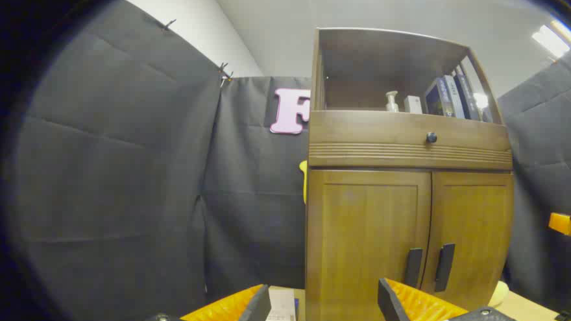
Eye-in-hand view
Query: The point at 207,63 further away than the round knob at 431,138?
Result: Yes
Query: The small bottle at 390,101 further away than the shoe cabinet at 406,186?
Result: Yes
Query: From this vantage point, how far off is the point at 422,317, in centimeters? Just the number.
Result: 6.3
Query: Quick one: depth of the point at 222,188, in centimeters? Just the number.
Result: 105.8
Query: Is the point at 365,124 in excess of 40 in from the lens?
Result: No
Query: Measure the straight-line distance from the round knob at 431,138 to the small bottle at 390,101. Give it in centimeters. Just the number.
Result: 34.5
